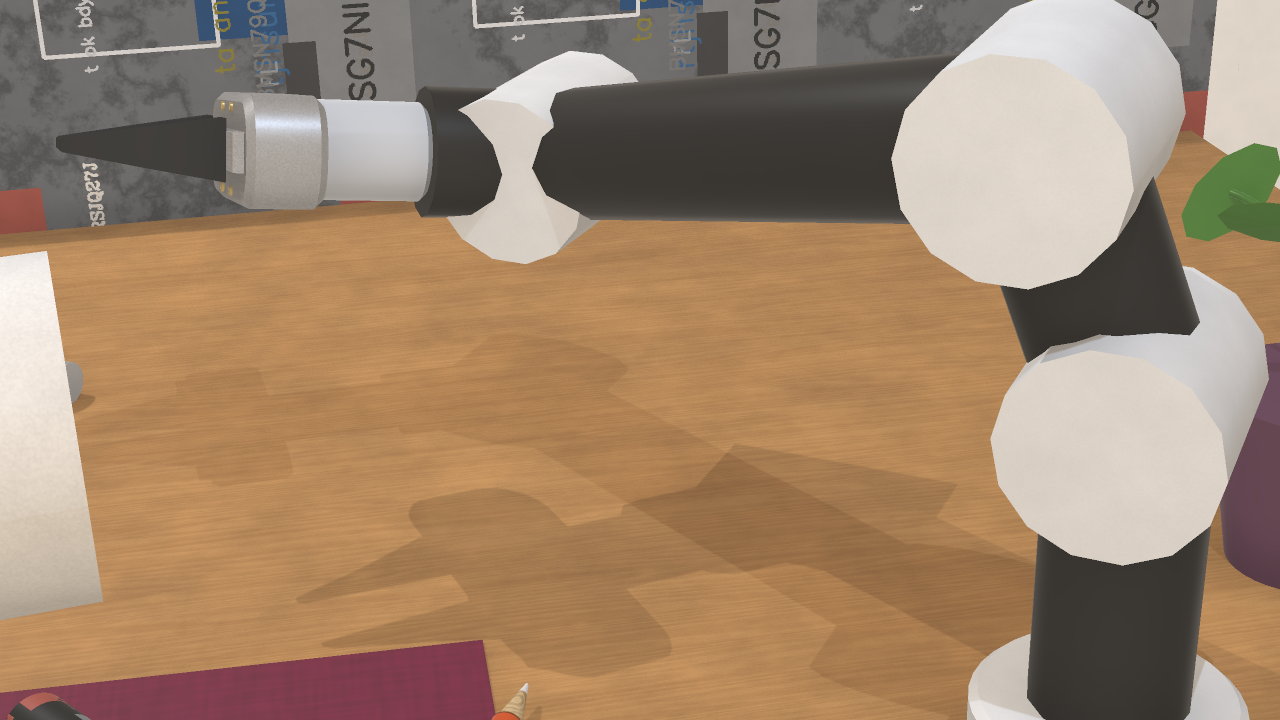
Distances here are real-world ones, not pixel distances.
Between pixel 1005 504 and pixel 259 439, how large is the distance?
0.44 m

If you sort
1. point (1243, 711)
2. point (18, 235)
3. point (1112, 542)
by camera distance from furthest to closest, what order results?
point (18, 235), point (1243, 711), point (1112, 542)

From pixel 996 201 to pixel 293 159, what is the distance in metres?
0.38

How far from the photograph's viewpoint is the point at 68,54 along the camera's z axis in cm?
146.0

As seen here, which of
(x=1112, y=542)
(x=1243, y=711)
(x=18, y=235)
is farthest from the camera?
(x=18, y=235)

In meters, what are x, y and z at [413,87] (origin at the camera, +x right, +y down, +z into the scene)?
(-0.177, -0.213, 1.522)

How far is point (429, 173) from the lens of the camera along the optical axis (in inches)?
40.36

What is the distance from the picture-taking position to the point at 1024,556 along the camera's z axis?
1026 mm

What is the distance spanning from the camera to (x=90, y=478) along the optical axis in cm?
113.2

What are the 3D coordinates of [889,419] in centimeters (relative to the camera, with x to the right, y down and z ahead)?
(15.1, 3.6, 117.7)

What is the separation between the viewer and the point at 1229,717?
0.83 metres

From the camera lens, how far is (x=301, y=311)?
1352 mm

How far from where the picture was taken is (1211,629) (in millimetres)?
958

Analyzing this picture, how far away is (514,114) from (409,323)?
0.35 meters

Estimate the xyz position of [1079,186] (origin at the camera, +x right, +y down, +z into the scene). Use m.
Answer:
(0.161, -0.063, 0.712)

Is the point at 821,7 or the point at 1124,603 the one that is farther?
the point at 821,7

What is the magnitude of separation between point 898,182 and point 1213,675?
0.933 ft

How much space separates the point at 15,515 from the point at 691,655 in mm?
605

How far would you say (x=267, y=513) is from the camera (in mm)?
1088

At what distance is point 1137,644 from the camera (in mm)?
797

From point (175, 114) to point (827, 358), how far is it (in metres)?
0.56
